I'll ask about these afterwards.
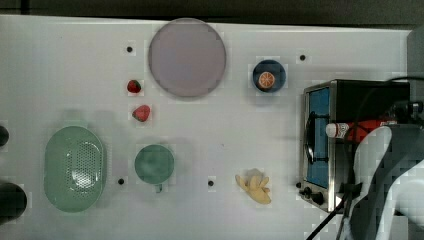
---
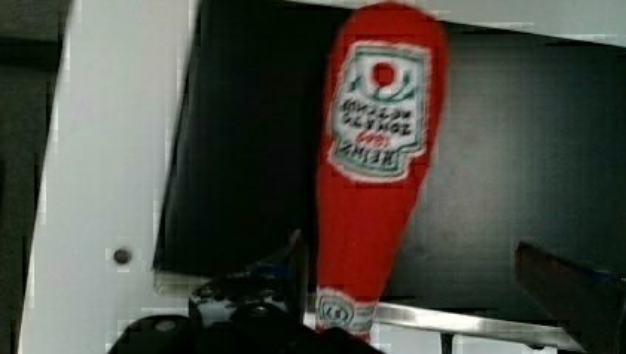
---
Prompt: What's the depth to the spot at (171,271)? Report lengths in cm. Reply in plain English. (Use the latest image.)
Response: Along the camera's viewing axis, the spot at (171,271) is 34.6 centimetres out.

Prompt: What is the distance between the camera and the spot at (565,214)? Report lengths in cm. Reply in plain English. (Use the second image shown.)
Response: The distance from the camera to the spot at (565,214) is 34.0 centimetres.

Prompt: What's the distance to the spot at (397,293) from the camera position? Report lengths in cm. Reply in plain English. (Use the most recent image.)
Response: From where the picture was taken, the spot at (397,293) is about 34.4 centimetres away.

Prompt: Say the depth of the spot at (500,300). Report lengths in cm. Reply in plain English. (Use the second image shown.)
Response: The spot at (500,300) has a depth from the camera of 34.1 centimetres.

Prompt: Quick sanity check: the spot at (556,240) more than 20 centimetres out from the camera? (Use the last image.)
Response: yep

